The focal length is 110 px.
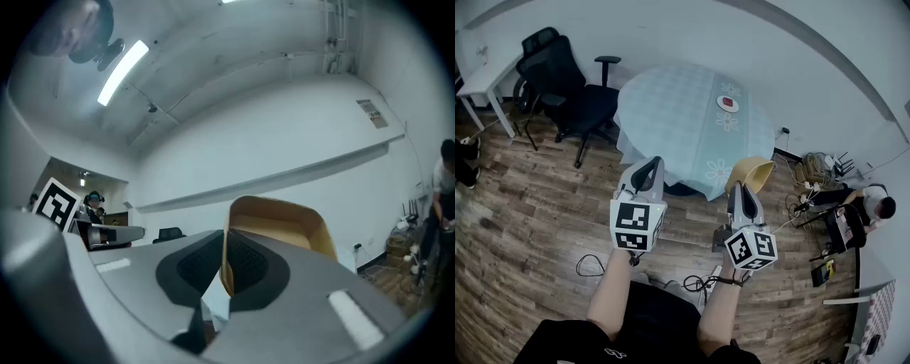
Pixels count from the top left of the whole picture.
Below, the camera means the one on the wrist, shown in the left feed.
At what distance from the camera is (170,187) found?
5.717 ft

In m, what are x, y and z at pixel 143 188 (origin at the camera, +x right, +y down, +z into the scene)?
(-1.937, 0.213, 2.116)

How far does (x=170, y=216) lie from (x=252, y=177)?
1595 millimetres

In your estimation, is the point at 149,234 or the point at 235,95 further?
the point at 149,234

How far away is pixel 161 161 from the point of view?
6.654 feet

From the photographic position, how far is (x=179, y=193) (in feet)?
5.345

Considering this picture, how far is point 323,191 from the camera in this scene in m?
1.017

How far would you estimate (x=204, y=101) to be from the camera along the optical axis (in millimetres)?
1698

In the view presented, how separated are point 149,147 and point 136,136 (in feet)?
1.509

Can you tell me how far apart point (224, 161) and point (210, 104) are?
1247 mm

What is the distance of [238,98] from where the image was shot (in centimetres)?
163.9

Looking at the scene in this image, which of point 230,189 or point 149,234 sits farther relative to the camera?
point 149,234

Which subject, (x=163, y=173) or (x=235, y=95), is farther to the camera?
(x=163, y=173)

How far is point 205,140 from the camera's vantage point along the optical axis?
1.667 m

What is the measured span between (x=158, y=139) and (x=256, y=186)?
253.3cm

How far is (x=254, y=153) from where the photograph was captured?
130.8 centimetres

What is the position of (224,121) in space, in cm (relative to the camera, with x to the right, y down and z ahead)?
(-5.7, -95.0, 162.4)

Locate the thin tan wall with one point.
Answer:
[284, 220]
